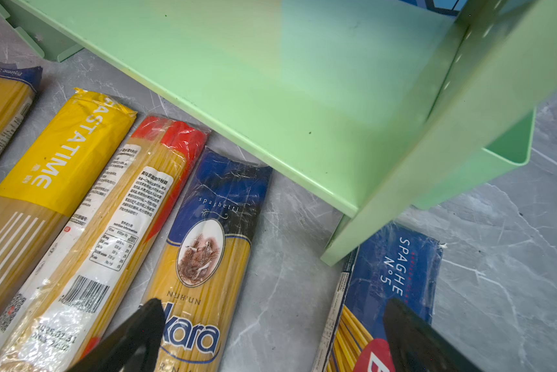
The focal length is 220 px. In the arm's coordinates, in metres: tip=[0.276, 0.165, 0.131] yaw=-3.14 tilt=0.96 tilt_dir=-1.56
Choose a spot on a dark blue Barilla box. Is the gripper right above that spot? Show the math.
Dark blue Barilla box: pixel (387, 272)
Where the gripper would land: (276, 308)
Offset right in the image ≈ 0.092 m
Offset up in the image ≈ 0.024 m
Image right, in the arm's axes = (cos(yaw), sin(yaw)) = (cos(-3.14), sin(-3.14)) = (-1.000, -0.002)
Image up, in the arm's axes = (-sin(yaw), cos(yaw)) = (0.002, -1.000)
Move = offset right * image right + offset up * image up = 0.092 * (-1.000, -0.002) + 0.024 * (0.002, -1.000) = (-0.092, -0.024) m
Target = tip + move = (0.276, 0.165) + (-0.092, -0.024) = (0.184, 0.141) m
Distance to move = sqrt((-0.092)^2 + (-0.024)^2) = 0.095 m
Lined up (within 0.02 m)? 0.095 >= 0.02, so no
